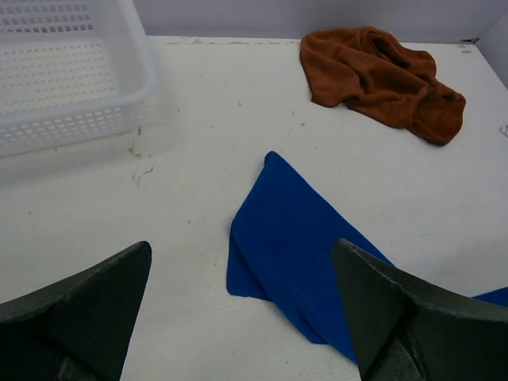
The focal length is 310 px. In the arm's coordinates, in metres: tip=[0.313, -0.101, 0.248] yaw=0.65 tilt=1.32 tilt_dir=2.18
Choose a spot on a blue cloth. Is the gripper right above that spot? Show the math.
Blue cloth: pixel (286, 229)
Where the gripper would land: (209, 306)
Gap right in the picture ≈ 0.095 m
Gap up in the picture ≈ 0.100 m
Picture right, in the arm's axes = (cos(yaw), sin(yaw)) = (cos(0.65), sin(0.65)) = (0.796, 0.605)
Picture up, in the arm's axes = (-sin(yaw), cos(yaw)) = (-0.605, 0.796)
Move = gap right · picture right + gap up · picture up = 0.095 · (0.796, 0.605) + 0.100 · (-0.605, 0.796) = (0.015, 0.137) m
Target = tip + move = (0.313, -0.101) + (0.015, 0.137) = (0.328, 0.036) m
Length of the move = √(0.015² + 0.137²) = 0.138 m
Lined up (within 0.02 m)? 0.138 ≥ 0.02, so no
